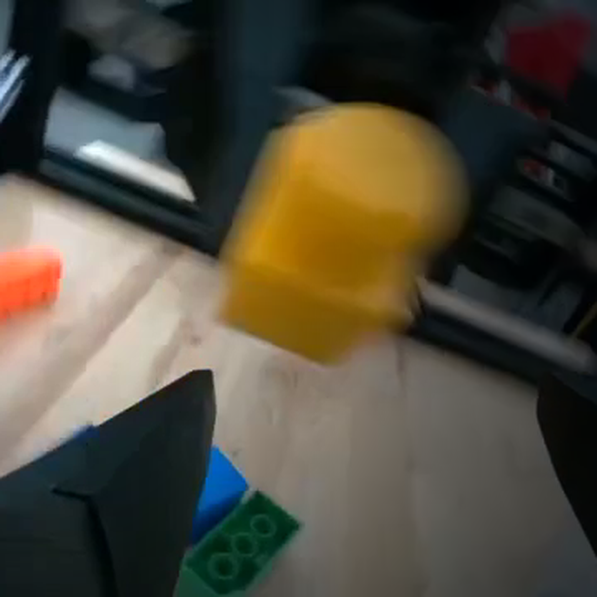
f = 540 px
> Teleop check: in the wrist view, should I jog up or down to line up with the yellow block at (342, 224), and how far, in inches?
up: 1.5 in
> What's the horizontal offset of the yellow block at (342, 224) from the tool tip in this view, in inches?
left: 0.3 in
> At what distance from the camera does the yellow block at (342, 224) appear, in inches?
3.4 in
